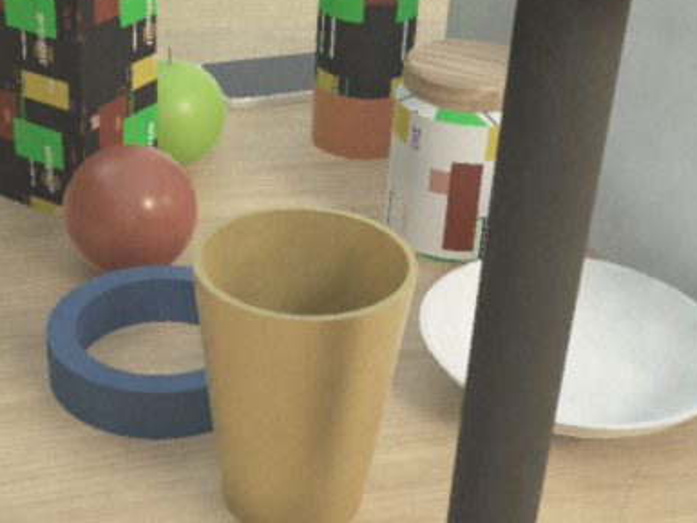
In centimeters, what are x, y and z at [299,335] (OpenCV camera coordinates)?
(-1.6, 2.4, 39.8)

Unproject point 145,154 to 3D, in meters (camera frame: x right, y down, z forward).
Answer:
(-0.098, -0.052, 0.583)

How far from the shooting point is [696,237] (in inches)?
23.02

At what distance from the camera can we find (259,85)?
2.674 ft

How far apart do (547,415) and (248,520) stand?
157 millimetres

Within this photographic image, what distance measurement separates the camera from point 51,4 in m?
0.595

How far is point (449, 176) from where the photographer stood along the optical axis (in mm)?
612

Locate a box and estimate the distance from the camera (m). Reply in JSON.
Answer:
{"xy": [42, 37], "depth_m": 0.607}

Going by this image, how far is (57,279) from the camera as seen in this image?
60.4cm

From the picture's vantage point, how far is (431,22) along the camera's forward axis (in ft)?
3.186

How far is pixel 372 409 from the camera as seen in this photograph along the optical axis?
43.6cm

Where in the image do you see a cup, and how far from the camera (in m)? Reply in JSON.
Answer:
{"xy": [299, 368], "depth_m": 0.407}

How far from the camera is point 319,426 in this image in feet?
1.393
